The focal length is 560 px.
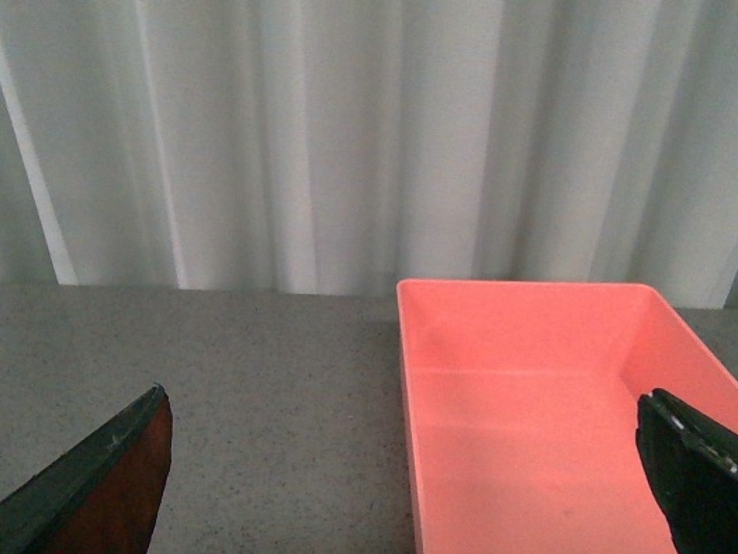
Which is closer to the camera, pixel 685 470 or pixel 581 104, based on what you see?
pixel 685 470

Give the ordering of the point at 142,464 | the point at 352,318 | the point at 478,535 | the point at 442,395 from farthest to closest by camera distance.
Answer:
the point at 352,318 → the point at 442,395 → the point at 478,535 → the point at 142,464

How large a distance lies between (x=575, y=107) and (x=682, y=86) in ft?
0.356

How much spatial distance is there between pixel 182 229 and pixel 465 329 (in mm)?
349

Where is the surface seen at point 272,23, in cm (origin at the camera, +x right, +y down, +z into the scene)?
(-9.5, -24.7, 53.9)

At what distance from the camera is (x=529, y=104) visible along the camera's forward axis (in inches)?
23.72

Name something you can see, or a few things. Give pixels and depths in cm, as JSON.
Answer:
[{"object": "bin", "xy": [532, 442], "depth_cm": 48.1}]

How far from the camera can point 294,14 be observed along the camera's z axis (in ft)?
1.721

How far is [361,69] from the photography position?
0.572 metres

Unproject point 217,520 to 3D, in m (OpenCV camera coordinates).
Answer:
(-0.112, 0.180, 0.407)

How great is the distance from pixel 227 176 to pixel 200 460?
325 mm

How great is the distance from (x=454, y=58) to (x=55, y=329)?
520 mm

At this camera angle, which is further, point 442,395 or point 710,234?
point 710,234

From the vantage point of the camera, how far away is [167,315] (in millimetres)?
640

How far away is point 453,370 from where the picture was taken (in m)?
0.562

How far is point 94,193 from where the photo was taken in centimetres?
64.9

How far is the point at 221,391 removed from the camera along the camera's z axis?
1.737ft

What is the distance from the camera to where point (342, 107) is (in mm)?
586
